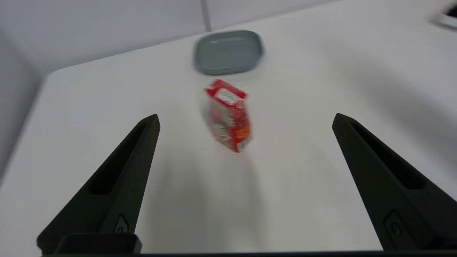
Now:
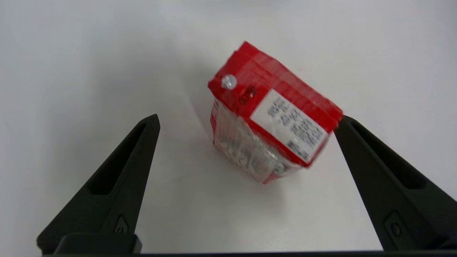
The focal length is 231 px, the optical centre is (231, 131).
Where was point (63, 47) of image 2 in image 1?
[142, 103]
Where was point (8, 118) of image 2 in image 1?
[115, 132]
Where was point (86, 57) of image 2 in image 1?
[152, 106]
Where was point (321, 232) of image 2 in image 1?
[264, 171]
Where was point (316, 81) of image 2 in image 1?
[264, 107]
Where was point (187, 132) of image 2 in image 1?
[197, 132]
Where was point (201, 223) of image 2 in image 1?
[201, 169]
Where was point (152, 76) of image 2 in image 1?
[182, 111]
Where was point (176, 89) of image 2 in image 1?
[193, 115]
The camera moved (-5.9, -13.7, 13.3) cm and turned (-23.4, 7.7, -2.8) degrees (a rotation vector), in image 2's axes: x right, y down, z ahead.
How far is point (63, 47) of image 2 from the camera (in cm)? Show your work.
In image 1: (142, 103)
Lens distortion: small
Corrected for the turn = (142, 103) rotated by (23.4, -7.7, 2.8) degrees = (90, -17)
Shift in y = -17 − 47 = -64 px
Pixels from centre = -17 − 131 = -148 px
Depth = (focal length × move down − pixels from centre × move ahead) ÷ shift = (231 × (-13.7) − (-148) × 13.3) ÷ (-64) = (-3164.7 − (-1968.4)) ÷ (-64) = -1196.3 ÷ (-64) = 18.7 cm
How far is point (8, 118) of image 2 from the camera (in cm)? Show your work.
In image 1: (115, 132)
Lens distortion: small
Corrected for the turn = (115, 132) rotated by (23.4, -7.7, 2.8) degrees = (61, 20)
Shift in y = 20 − 118 = -98 px
Pixels from centre = 20 − 131 = -111 px
Depth = (focal length × move down − pixels from centre × move ahead) ÷ shift = (231 × (-13.7) − (-111) × 13.3) ÷ (-98) = (-3164.7 − (-1476.3)) ÷ (-98) = -1688.4 ÷ (-98) = 17.2 cm
